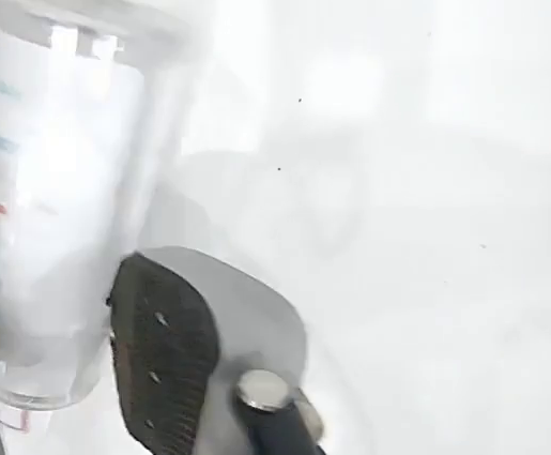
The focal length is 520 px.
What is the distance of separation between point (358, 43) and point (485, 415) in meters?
0.123

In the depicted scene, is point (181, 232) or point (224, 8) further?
point (181, 232)

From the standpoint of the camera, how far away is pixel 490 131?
13.4cm

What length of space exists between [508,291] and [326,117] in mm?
71

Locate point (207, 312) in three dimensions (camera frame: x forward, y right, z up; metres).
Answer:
(0.103, -0.014, -0.017)

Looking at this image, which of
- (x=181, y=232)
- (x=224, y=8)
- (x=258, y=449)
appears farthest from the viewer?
(x=181, y=232)

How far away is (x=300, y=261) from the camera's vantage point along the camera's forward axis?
0.478 ft

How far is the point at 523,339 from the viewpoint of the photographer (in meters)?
0.162

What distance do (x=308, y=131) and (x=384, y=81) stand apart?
0.019m

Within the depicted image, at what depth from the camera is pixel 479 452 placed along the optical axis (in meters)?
0.183

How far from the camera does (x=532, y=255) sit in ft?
0.491

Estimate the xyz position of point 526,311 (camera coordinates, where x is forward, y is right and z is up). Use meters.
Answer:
(0.158, 0.068, -0.024)

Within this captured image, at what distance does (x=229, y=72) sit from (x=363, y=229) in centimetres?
5.3

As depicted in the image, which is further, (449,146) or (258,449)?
(449,146)

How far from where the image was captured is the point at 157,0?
114mm

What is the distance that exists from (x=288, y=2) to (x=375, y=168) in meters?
0.044

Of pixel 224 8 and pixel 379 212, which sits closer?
pixel 224 8

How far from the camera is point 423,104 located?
13.0cm

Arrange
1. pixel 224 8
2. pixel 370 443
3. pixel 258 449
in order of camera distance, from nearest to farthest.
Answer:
1. pixel 258 449
2. pixel 224 8
3. pixel 370 443

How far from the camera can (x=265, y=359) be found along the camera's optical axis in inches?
3.90

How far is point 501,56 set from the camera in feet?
0.415

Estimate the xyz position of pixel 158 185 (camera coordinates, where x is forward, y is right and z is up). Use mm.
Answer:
(133, -31, 11)

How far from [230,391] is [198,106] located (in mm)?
68
